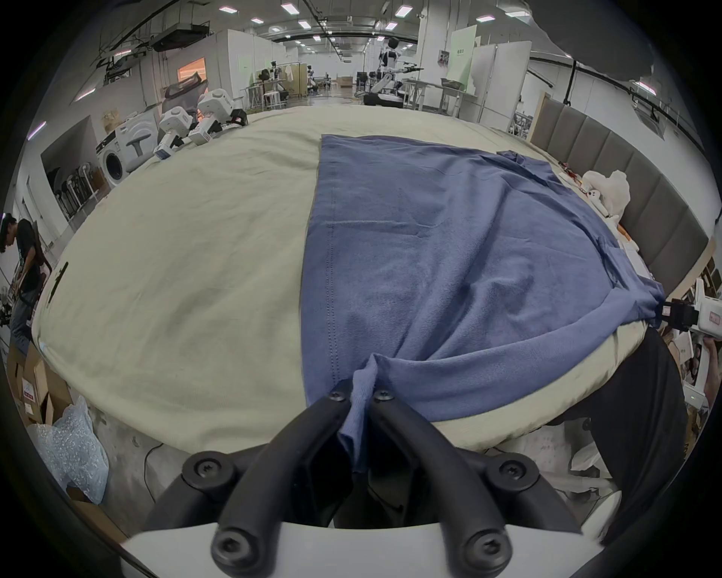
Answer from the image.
For the point at (205, 348) and the point at (399, 128), which is farther from the camera?
The point at (399, 128).
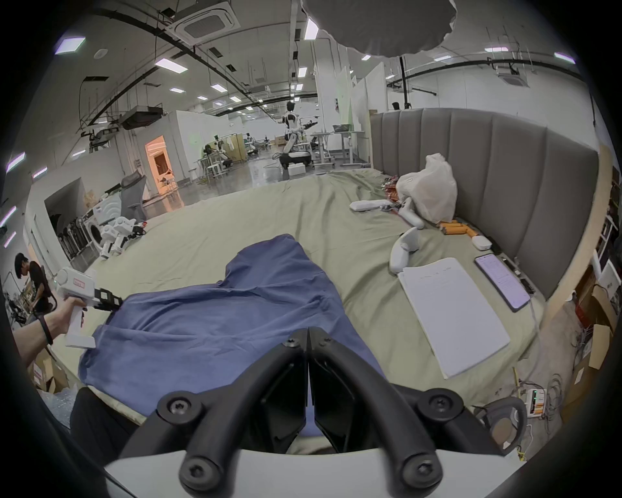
For the point at (411, 365) and the point at (239, 404), which is farther from the camera?
The point at (411, 365).
